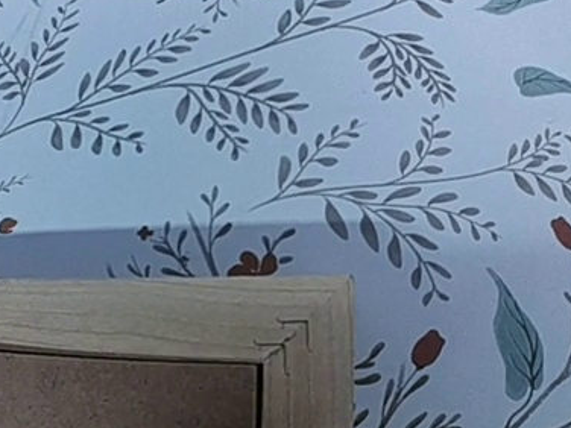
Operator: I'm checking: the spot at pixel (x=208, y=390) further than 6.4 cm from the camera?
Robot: Yes
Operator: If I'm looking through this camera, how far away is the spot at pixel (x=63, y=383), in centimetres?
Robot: 10.5 cm
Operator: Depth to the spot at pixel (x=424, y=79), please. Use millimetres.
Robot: 148 mm
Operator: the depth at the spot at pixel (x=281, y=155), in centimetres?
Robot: 14.3 cm
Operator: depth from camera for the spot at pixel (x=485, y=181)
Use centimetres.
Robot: 13.5 cm
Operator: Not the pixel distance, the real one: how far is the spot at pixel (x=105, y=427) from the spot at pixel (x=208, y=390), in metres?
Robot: 0.025 m
